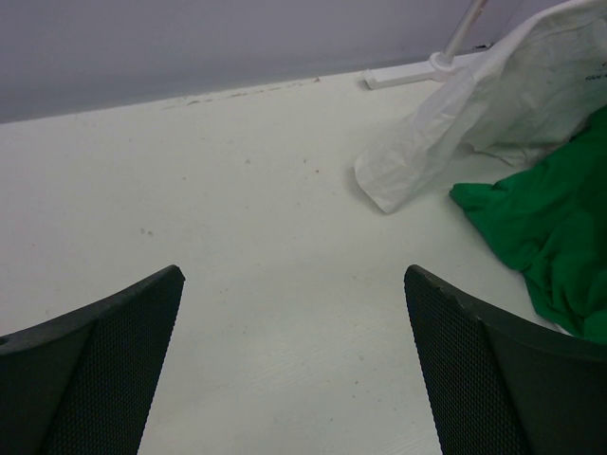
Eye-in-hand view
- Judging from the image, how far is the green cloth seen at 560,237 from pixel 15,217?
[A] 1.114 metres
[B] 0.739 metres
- B
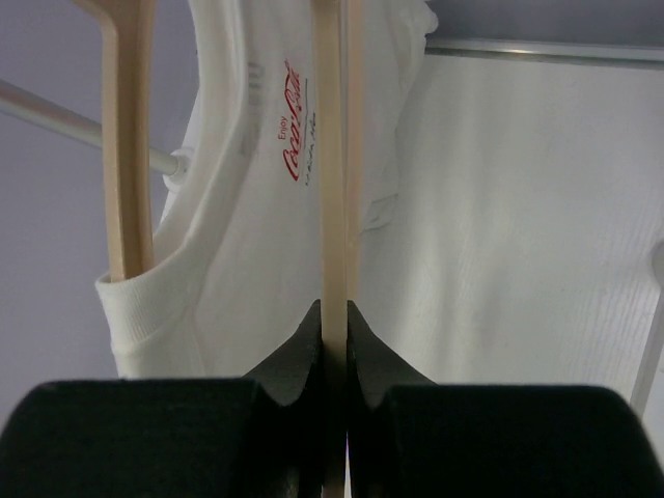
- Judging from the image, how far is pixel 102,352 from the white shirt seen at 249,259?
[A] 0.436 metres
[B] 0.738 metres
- A
